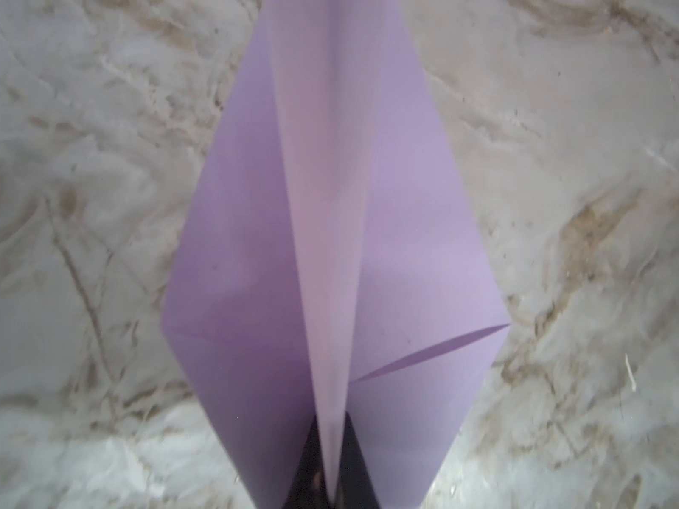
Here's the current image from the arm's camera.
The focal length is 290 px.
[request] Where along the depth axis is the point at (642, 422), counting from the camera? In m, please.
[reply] Approximately 0.148 meters.
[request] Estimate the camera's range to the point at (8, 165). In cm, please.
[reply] It's about 13.8 centimeters away.
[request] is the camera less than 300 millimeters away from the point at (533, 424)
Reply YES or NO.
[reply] YES.
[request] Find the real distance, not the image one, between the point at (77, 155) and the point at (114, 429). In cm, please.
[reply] Estimated: 12.5 centimeters.
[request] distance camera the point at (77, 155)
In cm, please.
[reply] That's 14.2 centimeters.
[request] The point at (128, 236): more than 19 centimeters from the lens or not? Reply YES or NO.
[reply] NO.
